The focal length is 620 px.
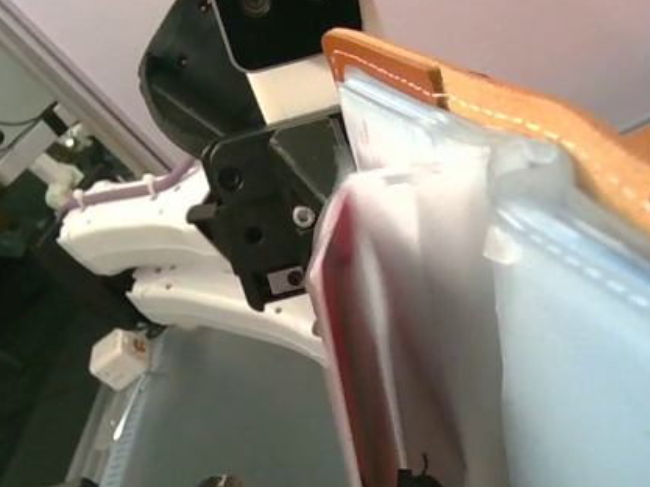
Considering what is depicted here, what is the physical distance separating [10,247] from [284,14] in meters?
4.877

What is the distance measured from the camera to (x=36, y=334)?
3572 millimetres

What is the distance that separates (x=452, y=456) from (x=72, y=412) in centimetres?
291.9

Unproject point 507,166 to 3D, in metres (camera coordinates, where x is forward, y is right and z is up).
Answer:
(0.062, 0.018, 0.008)

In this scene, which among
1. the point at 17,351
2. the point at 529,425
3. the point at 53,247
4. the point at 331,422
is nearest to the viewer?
the point at 529,425

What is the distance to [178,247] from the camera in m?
0.400

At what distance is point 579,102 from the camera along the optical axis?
65.5 cm

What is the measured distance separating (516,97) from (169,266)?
42.8 centimetres

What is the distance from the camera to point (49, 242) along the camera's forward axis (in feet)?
1.520

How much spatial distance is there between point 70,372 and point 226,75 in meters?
3.056

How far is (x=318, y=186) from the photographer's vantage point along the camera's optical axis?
16.6 cm

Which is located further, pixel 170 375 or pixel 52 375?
pixel 52 375

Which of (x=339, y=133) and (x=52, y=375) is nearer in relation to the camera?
(x=339, y=133)

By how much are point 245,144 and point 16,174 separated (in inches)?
28.15

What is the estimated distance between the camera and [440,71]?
0.264 feet

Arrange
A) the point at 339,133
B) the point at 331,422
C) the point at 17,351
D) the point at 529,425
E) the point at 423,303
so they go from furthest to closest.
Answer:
the point at 17,351
the point at 331,422
the point at 339,133
the point at 423,303
the point at 529,425

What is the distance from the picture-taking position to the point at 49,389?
118.70 inches

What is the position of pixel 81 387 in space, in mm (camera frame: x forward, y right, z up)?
(2766, -1124, -666)

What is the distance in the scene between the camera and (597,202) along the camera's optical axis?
5.6 centimetres

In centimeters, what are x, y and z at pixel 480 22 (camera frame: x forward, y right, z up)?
(60.9, 15.0, 21.2)

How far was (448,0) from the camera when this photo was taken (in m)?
0.598

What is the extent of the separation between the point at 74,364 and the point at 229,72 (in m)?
3.087
